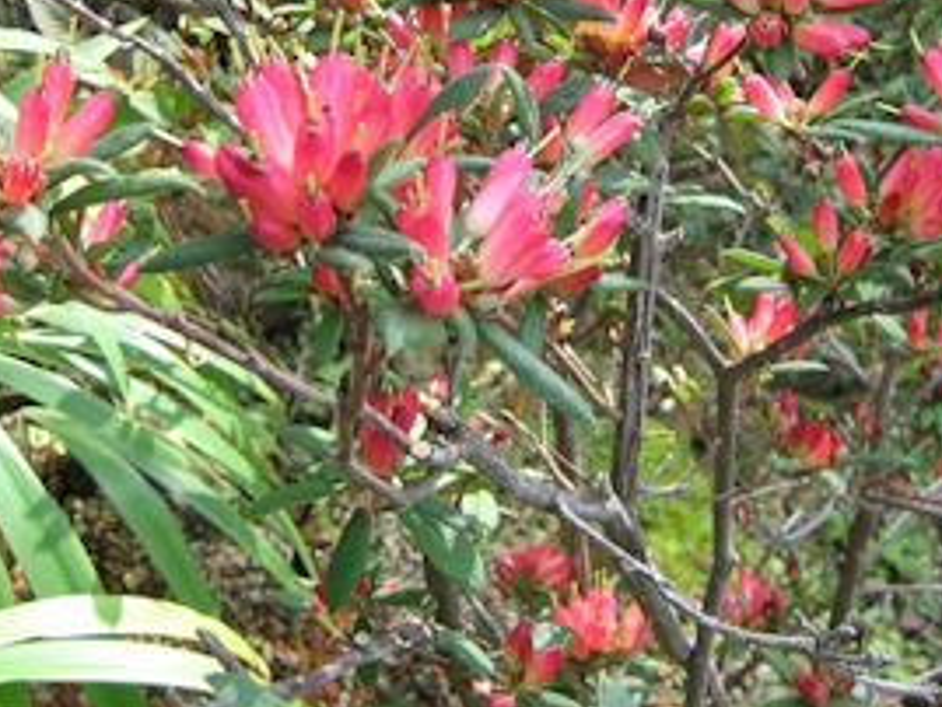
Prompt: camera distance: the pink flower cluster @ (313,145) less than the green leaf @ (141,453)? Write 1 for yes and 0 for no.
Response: 1

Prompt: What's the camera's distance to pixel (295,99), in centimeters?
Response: 66.5 centimeters

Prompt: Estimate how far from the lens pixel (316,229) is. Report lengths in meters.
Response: 0.648 meters

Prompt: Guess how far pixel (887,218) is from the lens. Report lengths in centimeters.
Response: 86.5 centimeters

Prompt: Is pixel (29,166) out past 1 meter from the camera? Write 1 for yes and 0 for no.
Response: 0

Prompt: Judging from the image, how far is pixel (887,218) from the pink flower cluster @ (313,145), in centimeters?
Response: 32.8 centimeters

